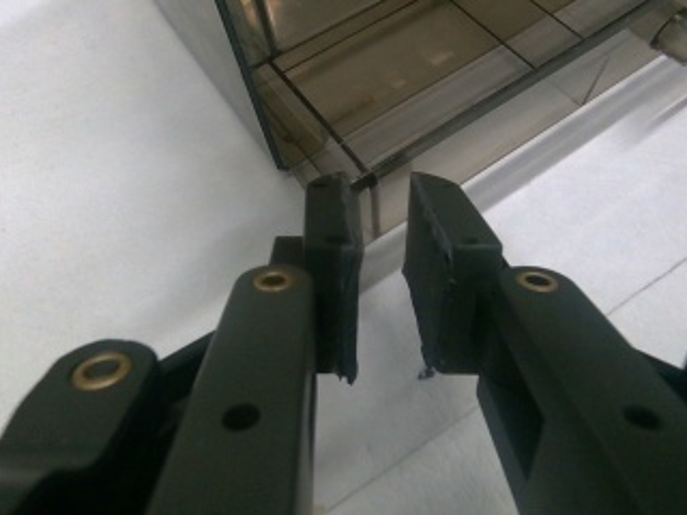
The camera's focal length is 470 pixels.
* **the spot at pixel 445,305 depth value:** 7.8cm
* **depth reading for the spot at pixel 630,284:** 11.5cm
* **the spot at pixel 368,492 observed depth:** 10.1cm
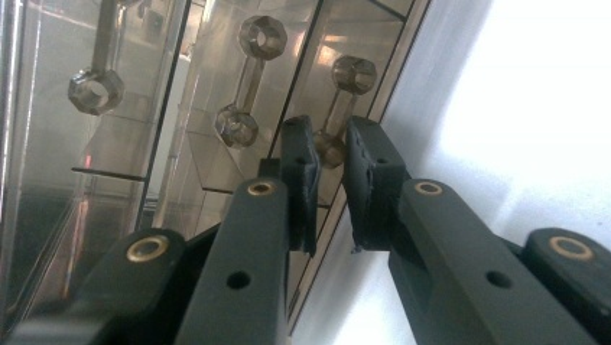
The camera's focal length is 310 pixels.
* **the spot at pixel 22,124 depth value:** 7.4cm
* **depth reading for the spot at pixel 161,120:** 8.5cm
* **the spot at pixel 363,300 observed depth:** 10.9cm
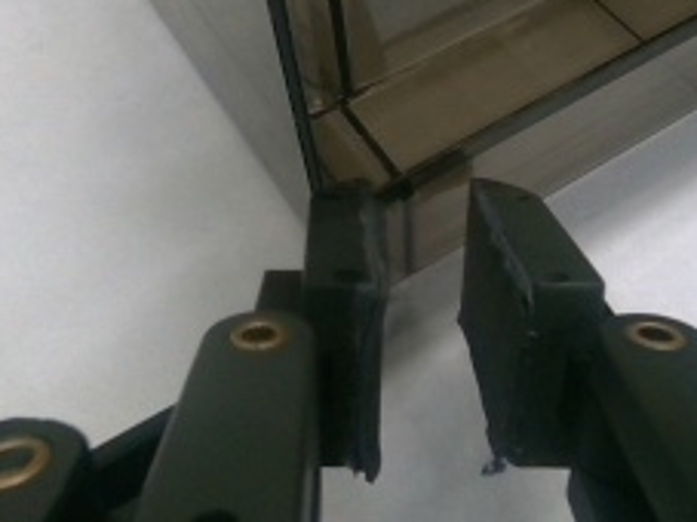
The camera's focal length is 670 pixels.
* **the spot at pixel 327,514 depth value:** 10.3cm
* **depth reading for the spot at pixel 403,320:** 11.8cm
* **the spot at pixel 268,222 observed depth:** 13.0cm
